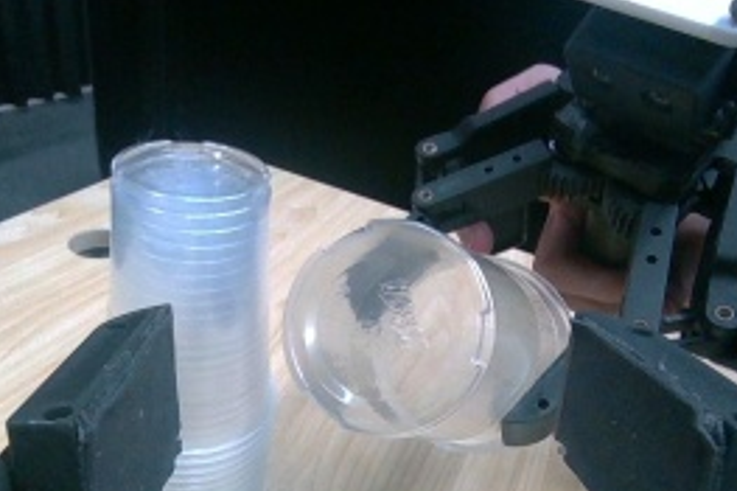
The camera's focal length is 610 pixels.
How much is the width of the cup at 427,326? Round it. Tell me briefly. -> 0.04m, roughly.
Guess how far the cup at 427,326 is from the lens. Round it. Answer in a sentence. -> I'd say 0.13m.
